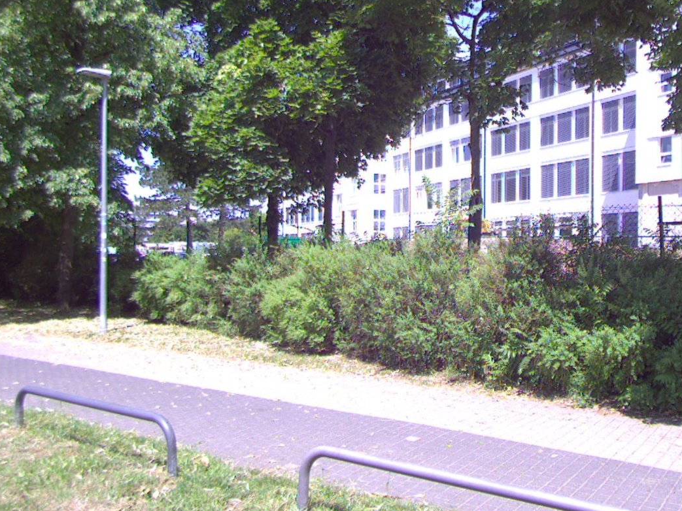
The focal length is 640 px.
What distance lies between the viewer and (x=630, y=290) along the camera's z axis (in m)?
6.32

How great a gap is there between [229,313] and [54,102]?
19.6ft

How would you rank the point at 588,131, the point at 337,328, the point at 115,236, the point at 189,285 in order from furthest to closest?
1. the point at 588,131
2. the point at 115,236
3. the point at 189,285
4. the point at 337,328

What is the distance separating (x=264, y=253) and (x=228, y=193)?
3.88 feet

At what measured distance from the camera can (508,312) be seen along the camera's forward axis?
7.41 meters

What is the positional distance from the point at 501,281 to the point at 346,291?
255 cm

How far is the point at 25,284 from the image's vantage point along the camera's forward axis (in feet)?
61.9

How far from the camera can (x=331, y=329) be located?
9551mm

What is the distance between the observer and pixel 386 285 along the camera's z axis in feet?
27.6

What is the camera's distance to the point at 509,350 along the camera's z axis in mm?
7119

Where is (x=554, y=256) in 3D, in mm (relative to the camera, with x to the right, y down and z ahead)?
(2746, 13, 8068)

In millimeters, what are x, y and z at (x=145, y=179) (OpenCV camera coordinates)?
(-19806, -7477, 68170)

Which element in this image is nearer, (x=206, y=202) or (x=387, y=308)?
(x=387, y=308)

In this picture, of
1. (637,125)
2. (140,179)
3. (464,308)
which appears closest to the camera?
(464,308)

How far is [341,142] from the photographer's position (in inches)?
654

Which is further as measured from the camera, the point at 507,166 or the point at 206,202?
the point at 507,166

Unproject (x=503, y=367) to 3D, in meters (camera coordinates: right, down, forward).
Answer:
(1.89, 1.24, 7.29)

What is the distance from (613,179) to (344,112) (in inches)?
1505

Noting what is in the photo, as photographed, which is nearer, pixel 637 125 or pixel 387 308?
pixel 387 308

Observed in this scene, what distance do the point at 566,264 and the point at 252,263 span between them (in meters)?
5.36

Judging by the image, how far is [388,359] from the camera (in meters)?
8.59

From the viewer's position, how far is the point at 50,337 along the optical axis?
11468 millimetres

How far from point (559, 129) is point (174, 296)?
145ft
